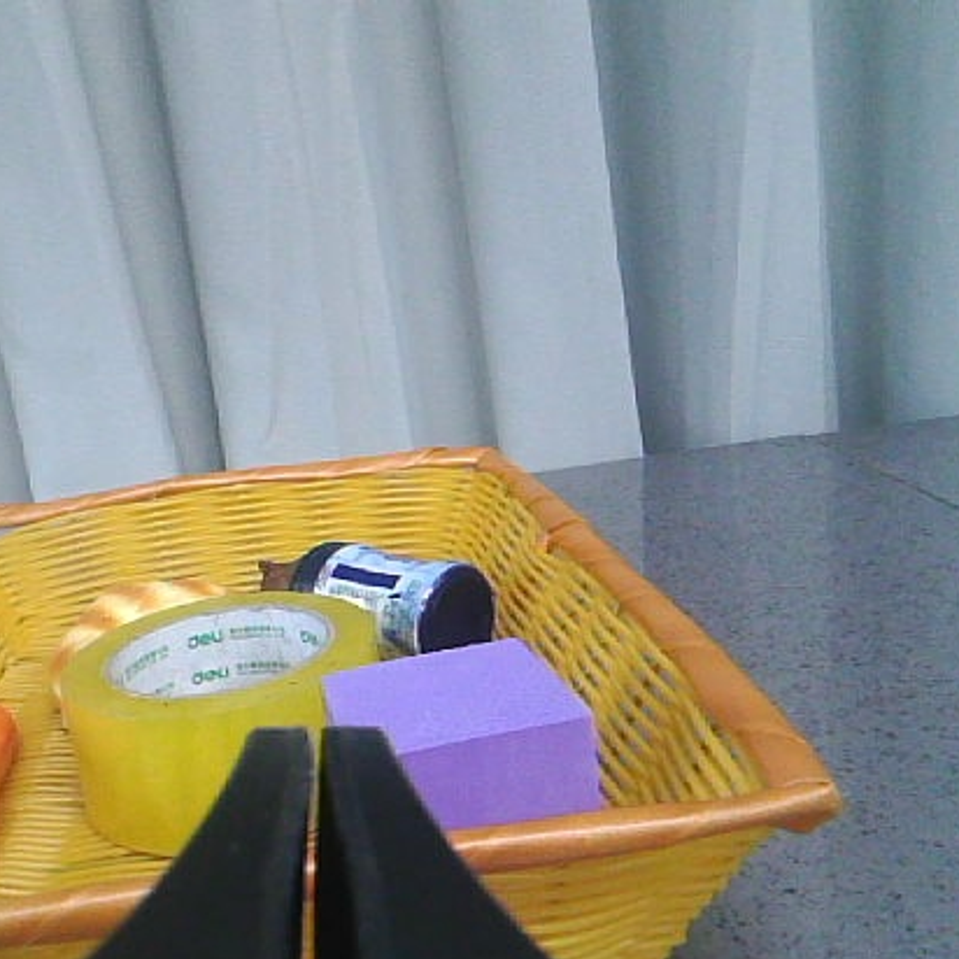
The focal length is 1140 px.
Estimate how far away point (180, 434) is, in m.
0.771
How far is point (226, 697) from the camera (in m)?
0.354
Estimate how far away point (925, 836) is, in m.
0.334
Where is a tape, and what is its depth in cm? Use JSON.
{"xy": [187, 711], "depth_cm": 34.9}
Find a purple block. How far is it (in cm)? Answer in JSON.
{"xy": [462, 729], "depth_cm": 29.1}
